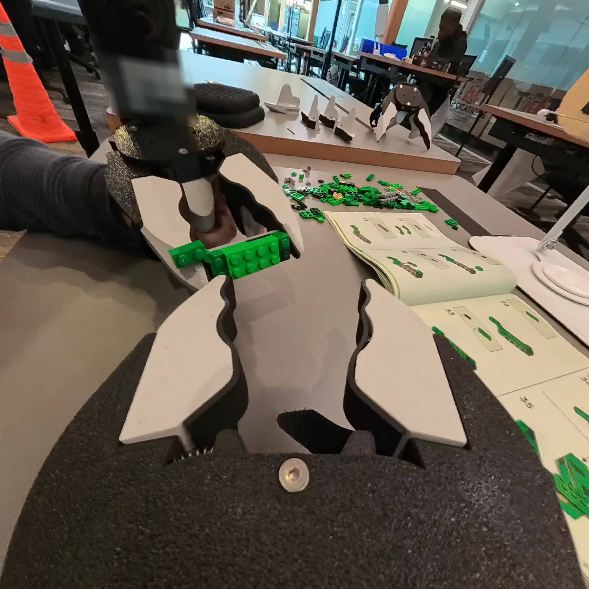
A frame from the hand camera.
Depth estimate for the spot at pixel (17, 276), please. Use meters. Somewhere near 0.211 meters.
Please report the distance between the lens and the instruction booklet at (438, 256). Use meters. Around 0.312 meters.
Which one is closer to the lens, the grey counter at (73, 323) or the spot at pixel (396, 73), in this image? The grey counter at (73, 323) is closer.
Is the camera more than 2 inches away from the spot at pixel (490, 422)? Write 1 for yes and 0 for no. 1
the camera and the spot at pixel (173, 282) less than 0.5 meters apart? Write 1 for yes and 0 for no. 1
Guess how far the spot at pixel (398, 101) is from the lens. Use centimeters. The spot at pixel (398, 101) sits about 60.8 centimeters away.
